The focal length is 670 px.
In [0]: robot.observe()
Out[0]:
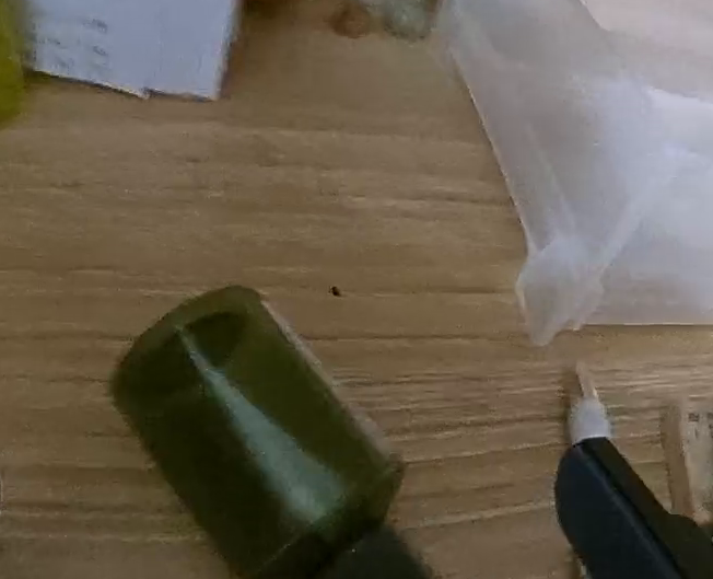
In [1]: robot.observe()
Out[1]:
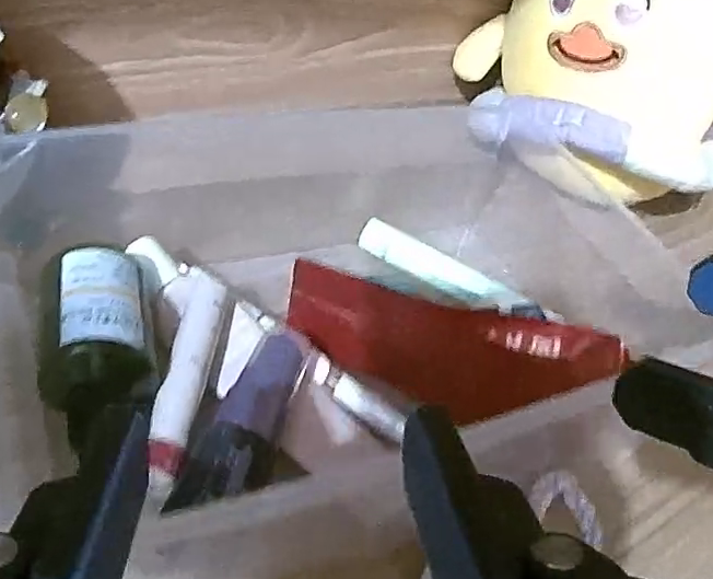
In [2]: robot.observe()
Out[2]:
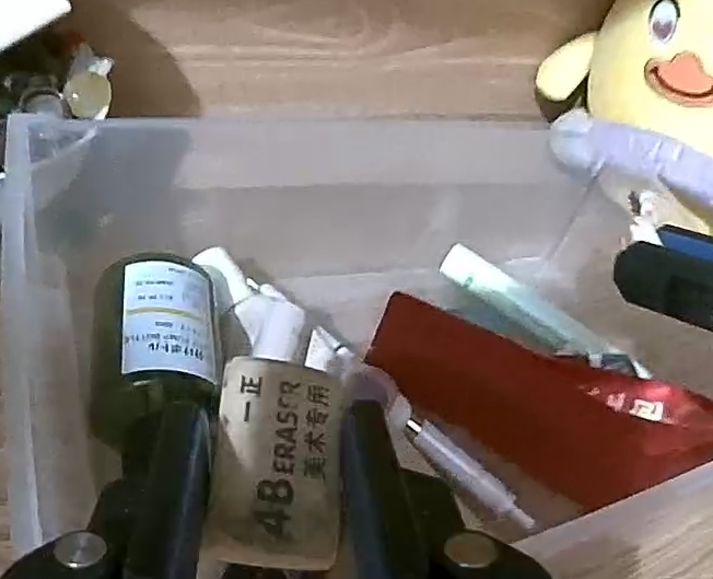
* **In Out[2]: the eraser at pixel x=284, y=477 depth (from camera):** 11.7 centimetres
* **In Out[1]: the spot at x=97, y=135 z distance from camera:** 23.0 centimetres
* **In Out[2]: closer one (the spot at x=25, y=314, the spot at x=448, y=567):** The spot at x=448, y=567
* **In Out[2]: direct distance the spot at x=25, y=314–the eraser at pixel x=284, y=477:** 7.1 centimetres
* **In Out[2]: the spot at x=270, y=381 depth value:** 12.9 centimetres
